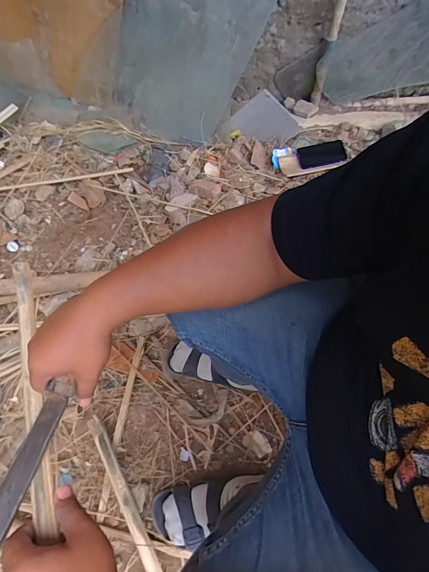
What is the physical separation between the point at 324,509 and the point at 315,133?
3.342 ft

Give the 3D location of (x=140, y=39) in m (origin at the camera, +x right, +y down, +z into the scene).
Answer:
(-0.202, -0.669, 0.913)

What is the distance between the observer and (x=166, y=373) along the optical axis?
0.802 metres

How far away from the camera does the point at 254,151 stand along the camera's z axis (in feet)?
3.389

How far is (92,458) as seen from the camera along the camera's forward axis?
0.716 meters

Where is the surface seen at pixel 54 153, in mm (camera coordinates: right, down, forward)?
(-492, -407, 1033)

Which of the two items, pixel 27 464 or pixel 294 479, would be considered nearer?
pixel 27 464

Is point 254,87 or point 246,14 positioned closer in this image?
point 246,14

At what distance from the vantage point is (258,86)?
1.073m

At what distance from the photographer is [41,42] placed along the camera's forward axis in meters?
0.925

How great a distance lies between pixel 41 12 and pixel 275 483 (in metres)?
1.187

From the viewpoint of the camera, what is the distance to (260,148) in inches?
41.80

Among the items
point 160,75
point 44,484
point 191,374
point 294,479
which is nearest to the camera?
point 44,484

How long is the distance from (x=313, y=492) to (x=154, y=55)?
1066 mm

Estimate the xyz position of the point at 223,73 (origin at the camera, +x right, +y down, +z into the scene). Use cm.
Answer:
(2.4, -59.8, 94.4)

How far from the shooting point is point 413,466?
24.8 cm

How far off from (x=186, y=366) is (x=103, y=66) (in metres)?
0.887

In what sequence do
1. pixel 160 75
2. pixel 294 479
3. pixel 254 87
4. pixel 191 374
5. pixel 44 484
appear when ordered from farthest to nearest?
1. pixel 254 87
2. pixel 160 75
3. pixel 191 374
4. pixel 294 479
5. pixel 44 484

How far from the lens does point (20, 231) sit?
0.964 meters

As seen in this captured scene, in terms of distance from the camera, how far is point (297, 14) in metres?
0.863

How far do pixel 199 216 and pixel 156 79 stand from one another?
43.1 cm

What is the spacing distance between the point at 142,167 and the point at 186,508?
3.040 feet

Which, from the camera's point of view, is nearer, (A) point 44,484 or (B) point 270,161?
(A) point 44,484
